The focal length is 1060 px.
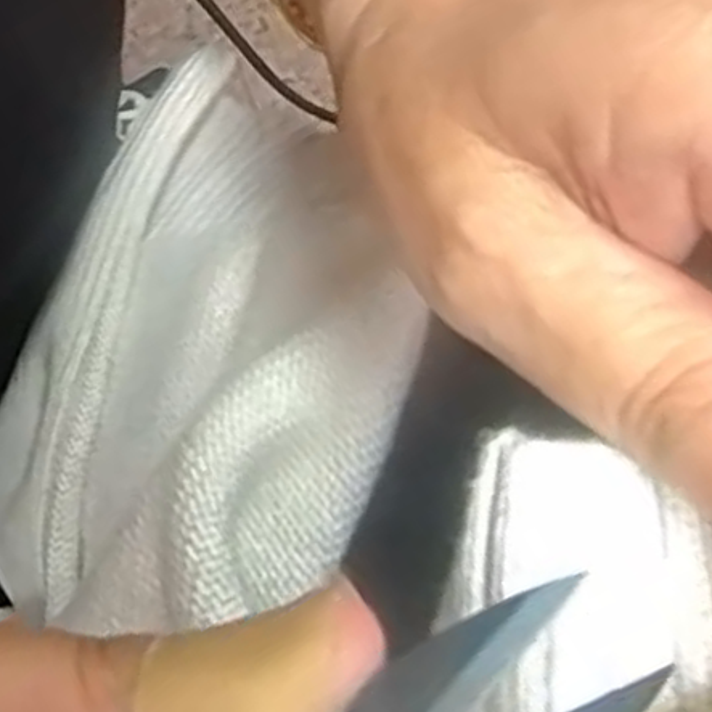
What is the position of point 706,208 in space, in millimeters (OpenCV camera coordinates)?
(37, -16, 120)

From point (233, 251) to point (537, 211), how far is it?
0.134 m

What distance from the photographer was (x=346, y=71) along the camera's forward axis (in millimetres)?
169

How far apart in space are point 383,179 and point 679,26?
4.9 cm

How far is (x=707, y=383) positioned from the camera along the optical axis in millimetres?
120

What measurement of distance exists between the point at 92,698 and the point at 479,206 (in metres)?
0.072

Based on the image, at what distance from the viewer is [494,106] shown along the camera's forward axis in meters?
0.133

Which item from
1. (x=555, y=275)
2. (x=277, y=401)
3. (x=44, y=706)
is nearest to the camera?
(x=44, y=706)

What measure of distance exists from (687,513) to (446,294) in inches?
1.48

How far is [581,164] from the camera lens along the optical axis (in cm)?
12.7

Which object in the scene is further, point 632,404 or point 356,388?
point 356,388

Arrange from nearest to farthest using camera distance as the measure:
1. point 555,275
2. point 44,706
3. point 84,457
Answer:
point 44,706 → point 555,275 → point 84,457

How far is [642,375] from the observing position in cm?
12.4

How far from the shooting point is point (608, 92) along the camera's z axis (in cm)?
12.0

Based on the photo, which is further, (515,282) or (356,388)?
(356,388)

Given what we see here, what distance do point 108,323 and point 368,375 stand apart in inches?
3.73

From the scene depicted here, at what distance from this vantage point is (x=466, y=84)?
0.136 m

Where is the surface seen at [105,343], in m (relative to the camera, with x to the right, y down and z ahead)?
(-0.063, -0.003, 0.266)

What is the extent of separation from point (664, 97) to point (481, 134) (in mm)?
27

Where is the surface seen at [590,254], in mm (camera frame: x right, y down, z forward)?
(27, -12, 130)

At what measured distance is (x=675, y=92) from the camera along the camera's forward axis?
0.113 metres

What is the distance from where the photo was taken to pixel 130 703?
0.358 feet

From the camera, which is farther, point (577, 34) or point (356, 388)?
point (356, 388)
